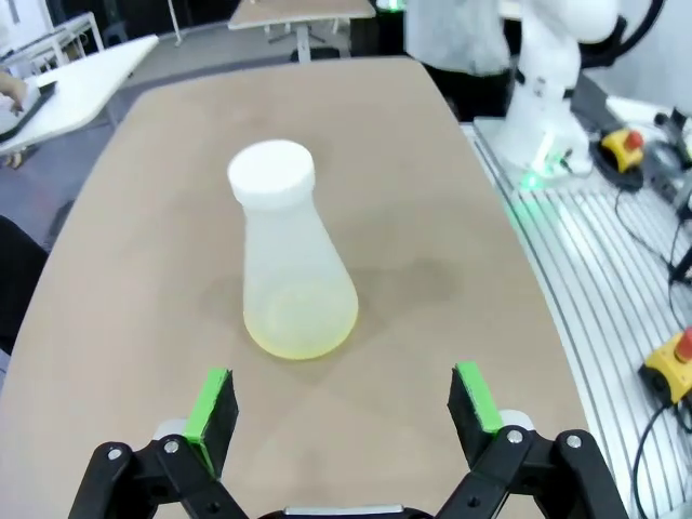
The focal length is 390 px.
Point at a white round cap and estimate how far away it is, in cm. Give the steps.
Location: (270, 171)
Edge pixels: (231, 185), (314, 165)
Size in the image = √((314 - 231)² + (185 - 165)²) = 85 px
Physical size ≈ 5.0 cm
Distance from the camera = focal length · physical size / size in the image = 390 · 5.0 / 85 = 22.9 cm
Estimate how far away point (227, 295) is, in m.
0.38
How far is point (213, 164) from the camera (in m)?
0.52
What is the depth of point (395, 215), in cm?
43.8
